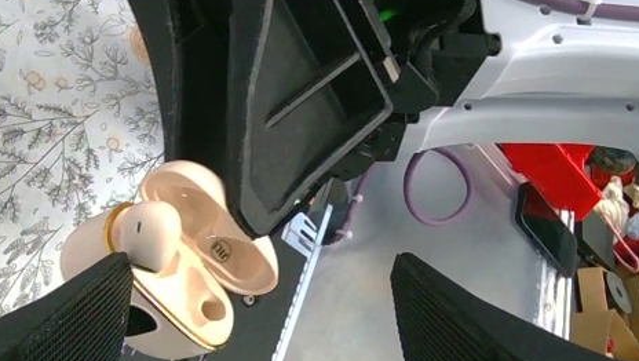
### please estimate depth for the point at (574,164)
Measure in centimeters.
The point at (574,164) sits about 83.9 centimeters away.

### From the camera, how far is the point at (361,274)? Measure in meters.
The depth is 0.572 meters.

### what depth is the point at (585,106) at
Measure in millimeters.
It's about 409 millimeters away.

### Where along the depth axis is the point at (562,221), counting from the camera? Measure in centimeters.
Its depth is about 92.3 centimeters.

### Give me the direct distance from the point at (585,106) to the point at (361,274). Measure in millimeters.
My estimate is 255 millimeters.

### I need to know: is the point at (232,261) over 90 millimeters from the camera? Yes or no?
Yes.

